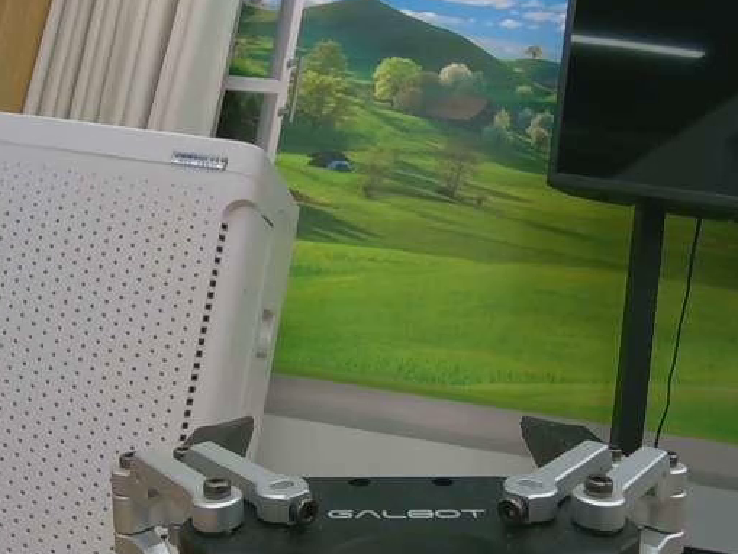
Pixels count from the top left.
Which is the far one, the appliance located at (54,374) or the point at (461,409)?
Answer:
The point at (461,409).
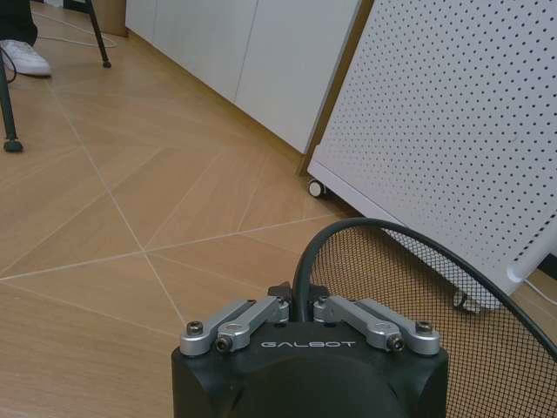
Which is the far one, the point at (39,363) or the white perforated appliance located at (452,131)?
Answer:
The white perforated appliance located at (452,131).
